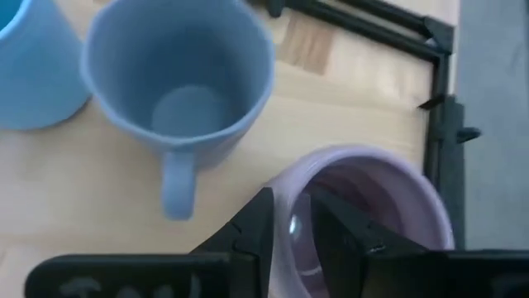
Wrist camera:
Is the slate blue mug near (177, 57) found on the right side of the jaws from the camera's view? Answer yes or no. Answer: no
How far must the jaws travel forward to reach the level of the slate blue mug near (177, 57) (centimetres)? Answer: 9.3
